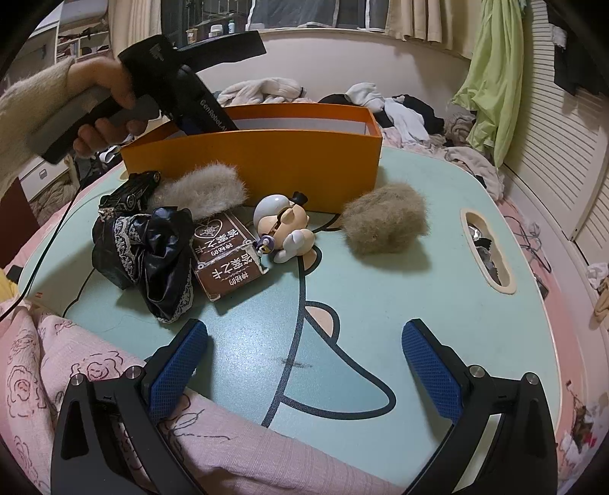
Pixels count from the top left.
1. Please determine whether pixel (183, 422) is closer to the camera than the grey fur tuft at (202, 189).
yes
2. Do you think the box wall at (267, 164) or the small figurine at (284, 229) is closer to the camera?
small figurine
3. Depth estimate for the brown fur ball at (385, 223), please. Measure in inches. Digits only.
5
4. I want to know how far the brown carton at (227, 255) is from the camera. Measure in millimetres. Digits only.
119
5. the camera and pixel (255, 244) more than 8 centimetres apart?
yes
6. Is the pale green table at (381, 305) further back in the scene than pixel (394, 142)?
no
